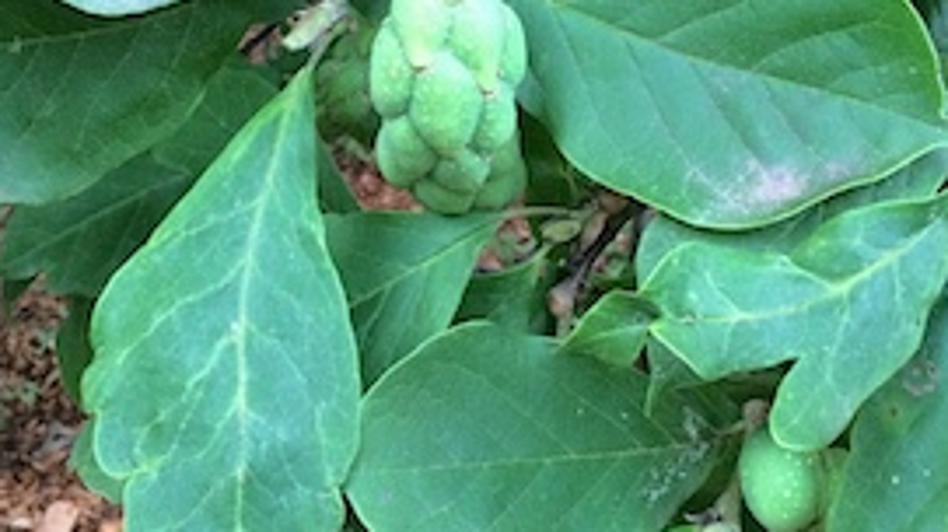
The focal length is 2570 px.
In camera coordinates, the green fruit cluster at <446, 78> has a depth of 50.8 centimetres.
The segment joining the surface at <827, 131> and the unripe green fruit at <781, 484> has a length of 8.2 centimetres.
The z-distance from the camera to the unripe green fruit at <781, 484> is 54.8 centimetres.
Relative to the camera, the green leaf at <232, 386> sits at a depth of 52.7 centimetres.
The surface at <743, 64> lies at roughly 53.2 centimetres from the camera.
